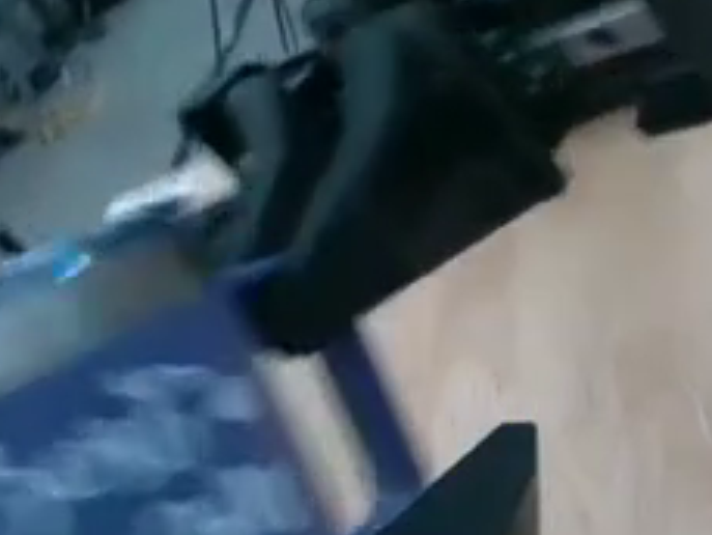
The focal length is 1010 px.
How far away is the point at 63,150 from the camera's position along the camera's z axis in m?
4.007

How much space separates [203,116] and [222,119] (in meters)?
0.014

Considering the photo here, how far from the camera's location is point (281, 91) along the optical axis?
0.875 feet

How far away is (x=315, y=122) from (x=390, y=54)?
4.4 cm

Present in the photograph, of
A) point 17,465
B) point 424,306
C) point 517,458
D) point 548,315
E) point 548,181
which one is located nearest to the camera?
point 517,458

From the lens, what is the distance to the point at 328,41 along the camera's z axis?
0.271m

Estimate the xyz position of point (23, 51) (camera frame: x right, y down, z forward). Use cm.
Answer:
(-142.2, -94.7, 483.4)

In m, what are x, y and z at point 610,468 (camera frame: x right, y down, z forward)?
(0.105, 0.083, 0.401)

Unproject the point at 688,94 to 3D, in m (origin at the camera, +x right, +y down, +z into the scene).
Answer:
(0.074, -0.039, 0.216)

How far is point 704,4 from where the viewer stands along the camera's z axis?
0.664 ft

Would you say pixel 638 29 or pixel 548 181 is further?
pixel 548 181

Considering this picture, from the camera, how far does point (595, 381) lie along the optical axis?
1.446 feet

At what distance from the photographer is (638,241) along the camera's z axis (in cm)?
49.5

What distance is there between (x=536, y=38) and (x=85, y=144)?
12.691 feet

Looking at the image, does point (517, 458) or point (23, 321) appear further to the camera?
point (23, 321)

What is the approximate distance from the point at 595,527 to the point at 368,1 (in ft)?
0.749

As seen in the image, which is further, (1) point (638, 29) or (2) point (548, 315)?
(2) point (548, 315)

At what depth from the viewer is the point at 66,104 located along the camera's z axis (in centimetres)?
444.6

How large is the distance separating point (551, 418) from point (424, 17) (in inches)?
10.20

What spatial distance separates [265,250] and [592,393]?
0.809 feet

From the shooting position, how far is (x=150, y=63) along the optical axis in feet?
14.002

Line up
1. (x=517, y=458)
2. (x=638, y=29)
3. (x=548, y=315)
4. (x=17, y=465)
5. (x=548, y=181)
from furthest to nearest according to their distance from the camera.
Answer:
(x=548, y=315), (x=548, y=181), (x=638, y=29), (x=17, y=465), (x=517, y=458)

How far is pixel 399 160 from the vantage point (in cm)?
23.1
